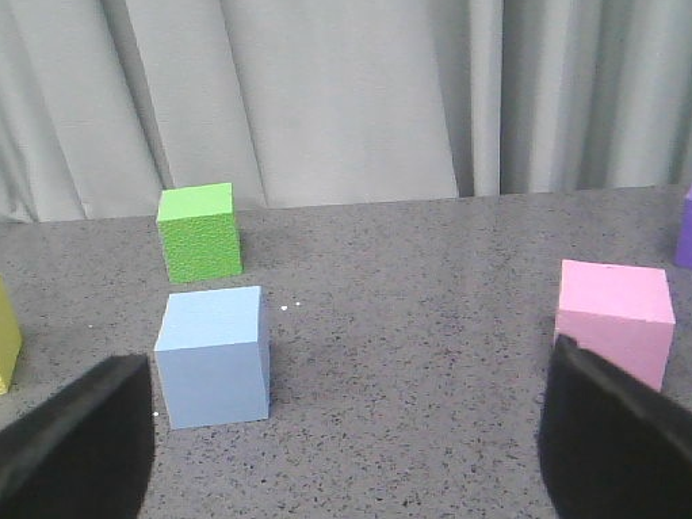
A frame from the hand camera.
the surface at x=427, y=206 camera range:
66.2 cm
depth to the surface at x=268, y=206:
68.7 cm
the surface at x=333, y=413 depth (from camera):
41.7 cm
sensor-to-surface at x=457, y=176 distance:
68.7 cm
